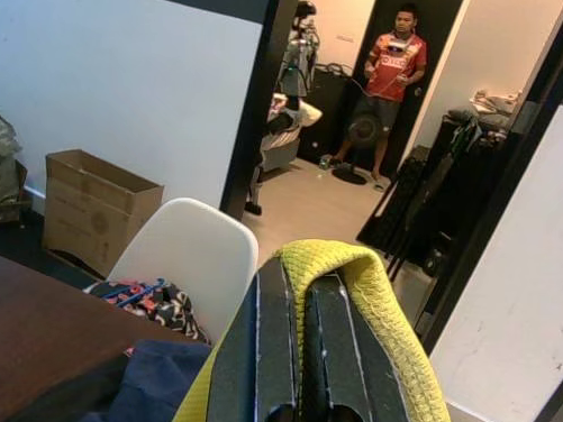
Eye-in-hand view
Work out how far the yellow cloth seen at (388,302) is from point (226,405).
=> about 0.050 m
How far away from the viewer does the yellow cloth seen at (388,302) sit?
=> about 0.105 m
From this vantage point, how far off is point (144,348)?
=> about 0.459 m
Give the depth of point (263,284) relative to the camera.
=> about 0.091 m
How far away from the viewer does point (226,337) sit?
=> about 0.081 m
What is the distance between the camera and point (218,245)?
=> about 0.806 m
